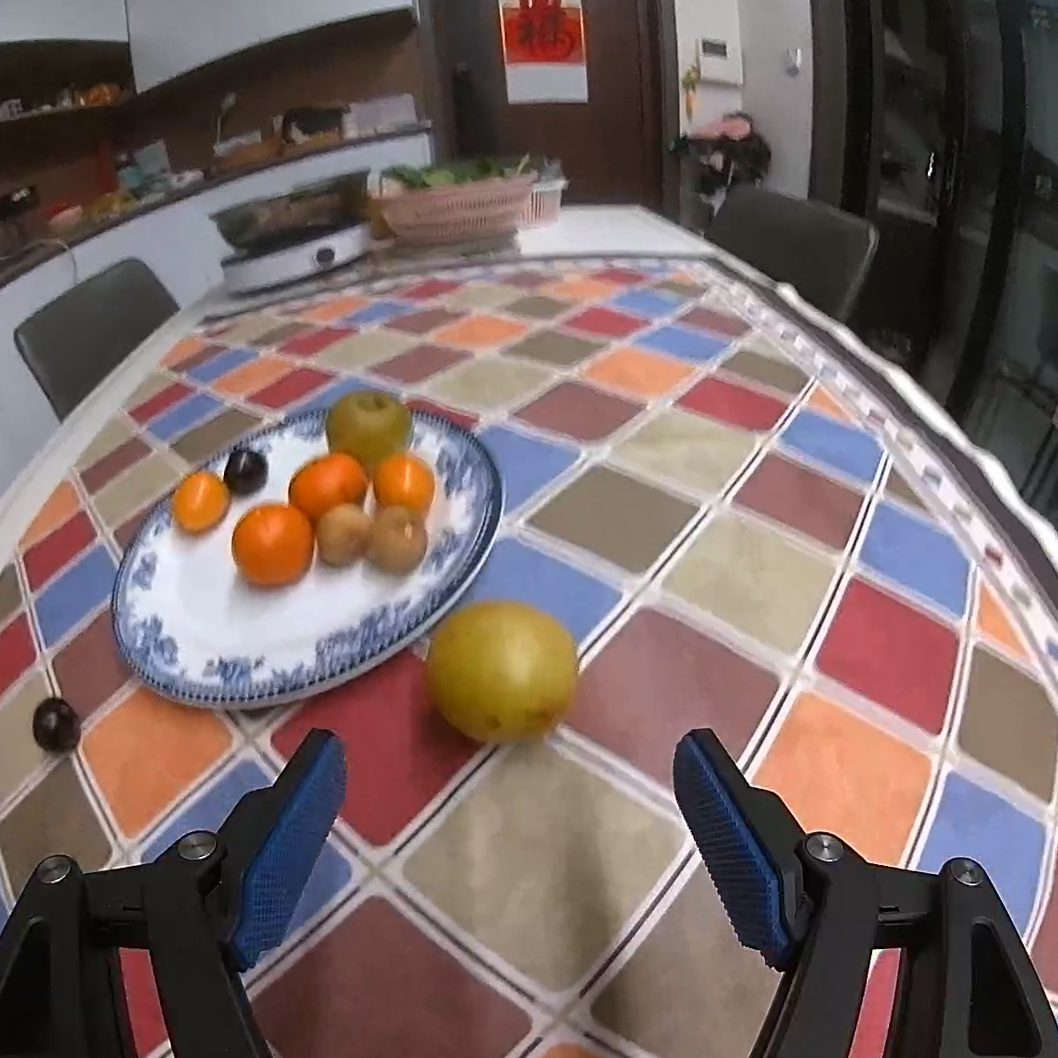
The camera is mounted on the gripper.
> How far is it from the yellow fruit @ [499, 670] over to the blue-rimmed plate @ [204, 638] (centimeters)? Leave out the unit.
15
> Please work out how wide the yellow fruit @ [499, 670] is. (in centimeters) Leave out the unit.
5
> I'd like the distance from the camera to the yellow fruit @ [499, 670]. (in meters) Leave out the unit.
0.16
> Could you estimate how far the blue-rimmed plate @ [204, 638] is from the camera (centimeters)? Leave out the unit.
22
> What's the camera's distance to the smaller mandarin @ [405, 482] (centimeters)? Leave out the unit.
25
